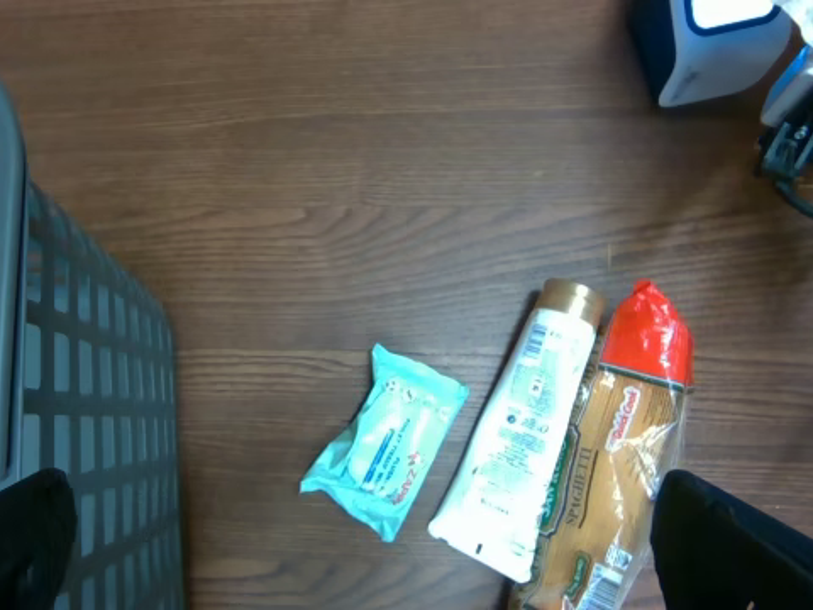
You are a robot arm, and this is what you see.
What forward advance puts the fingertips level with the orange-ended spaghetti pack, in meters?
0.229 m
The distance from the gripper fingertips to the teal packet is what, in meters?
0.315 m
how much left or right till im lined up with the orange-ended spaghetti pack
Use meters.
right: 0.186 m
